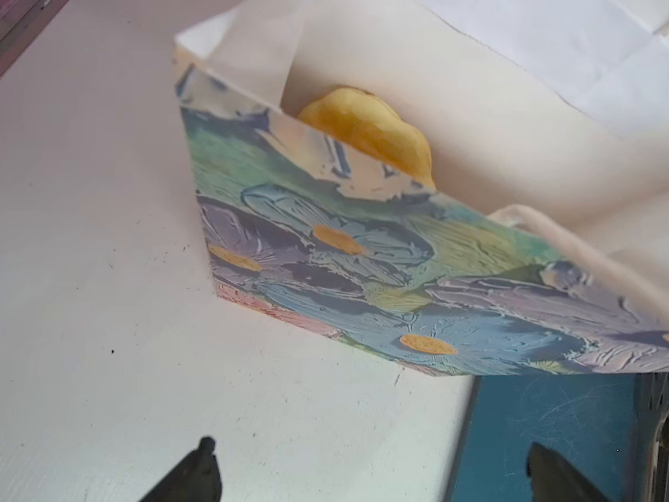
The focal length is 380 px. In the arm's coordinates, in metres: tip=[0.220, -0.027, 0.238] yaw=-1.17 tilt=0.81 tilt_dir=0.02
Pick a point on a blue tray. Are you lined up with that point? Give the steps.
Blue tray: pixel (565, 412)
Where the gripper would land if lowered vertically: (263, 404)
Gap right in the image ≈ 0.301 m
Gap up in the image ≈ -0.016 m
Image right, in the arm's axes = (cos(yaw), sin(yaw)) = (cos(-1.17), sin(-1.17)) = (0.390, -0.921)
Image up, in the arm's axes = (-sin(yaw), cos(yaw)) = (0.921, 0.390)
Move = gap right × image right + gap up × image up = 0.301 × (0.390, -0.921) + (-0.016) × (0.921, 0.390) = (0.103, -0.283) m
Target = tip + move = (0.220, -0.027) + (0.103, -0.283) = (0.323, -0.310) m
Length of the move = √(0.103² + (-0.283)²) = 0.301 m
Lined up (within 0.02 m)? 0.301 ≥ 0.02, so no
